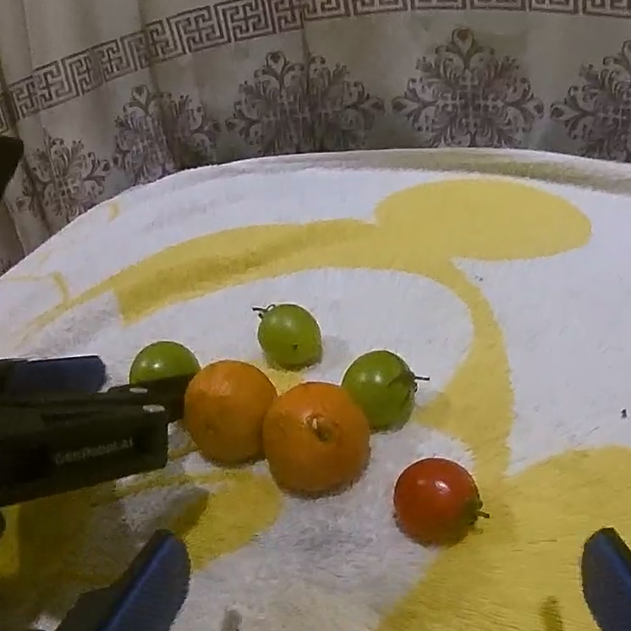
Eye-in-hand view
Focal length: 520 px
| the red tomato seen at (436, 500) width estimate (meters) | 0.03 |
| measured distance the red tomato seen at (436, 500) to the patterned curtain seen at (472, 77) (meters) | 0.43 |
| the patterned curtain seen at (472, 77) observed depth (meters) | 0.42 |
